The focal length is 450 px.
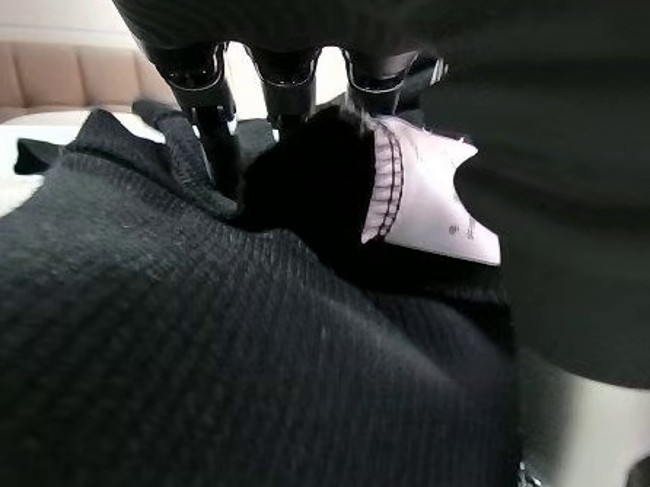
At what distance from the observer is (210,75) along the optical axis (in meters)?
0.13

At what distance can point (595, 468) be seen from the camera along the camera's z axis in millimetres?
64

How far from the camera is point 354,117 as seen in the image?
123 millimetres

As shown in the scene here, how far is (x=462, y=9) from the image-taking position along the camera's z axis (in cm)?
5.3

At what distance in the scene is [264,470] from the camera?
60mm

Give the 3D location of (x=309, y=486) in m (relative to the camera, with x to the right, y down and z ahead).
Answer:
(-0.002, 0.034, 0.061)

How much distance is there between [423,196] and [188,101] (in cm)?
7.3

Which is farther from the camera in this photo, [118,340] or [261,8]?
[261,8]

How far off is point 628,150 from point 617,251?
0.01m

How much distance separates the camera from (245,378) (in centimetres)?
6.3

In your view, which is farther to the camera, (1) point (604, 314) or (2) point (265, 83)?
(2) point (265, 83)

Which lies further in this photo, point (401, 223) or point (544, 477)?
point (401, 223)

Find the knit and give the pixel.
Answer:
(134, 394)

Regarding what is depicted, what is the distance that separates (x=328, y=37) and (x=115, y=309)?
6.1cm

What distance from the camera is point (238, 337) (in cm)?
6.6

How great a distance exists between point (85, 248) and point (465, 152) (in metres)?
0.09

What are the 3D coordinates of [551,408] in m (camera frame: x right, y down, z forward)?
(0.033, 0.024, 0.065)

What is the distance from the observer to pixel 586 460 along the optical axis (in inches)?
2.51
